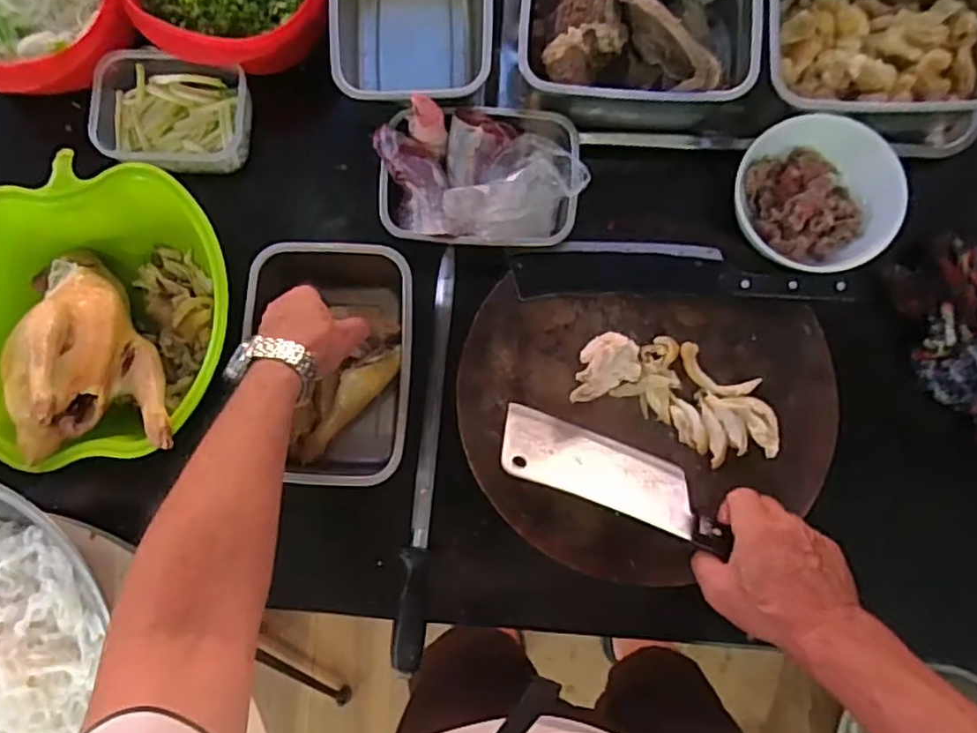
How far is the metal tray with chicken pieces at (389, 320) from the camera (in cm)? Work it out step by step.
Opposite edges: (327, 243), (327, 487)
Physical size ≈ 23.0 cm
Apparent size = 487 - 243 = 244 px
Focal length ≈ 650 px
Distance from the camera = focal length · physical size / apparent size = 650 · 23.0 / 244 = 61.3 cm
